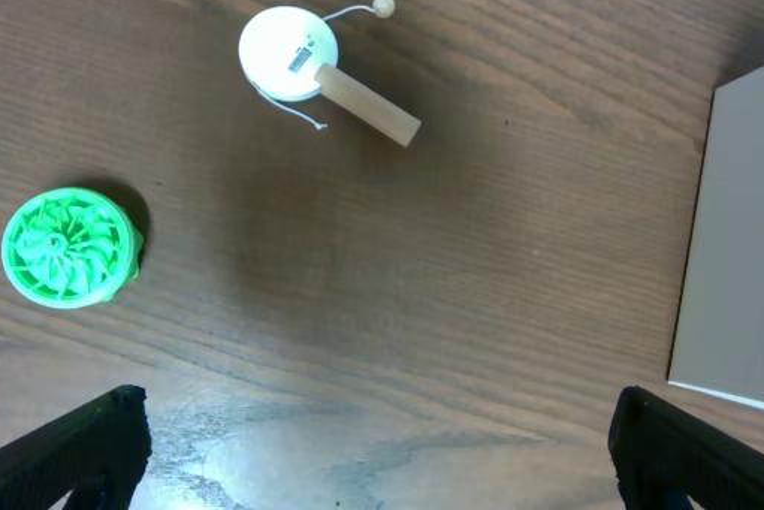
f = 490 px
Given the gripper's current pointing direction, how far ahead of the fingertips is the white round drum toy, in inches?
Something like 7.6in.
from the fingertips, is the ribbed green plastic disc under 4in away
no
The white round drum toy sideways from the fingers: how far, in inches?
That's 1.7in to the left.
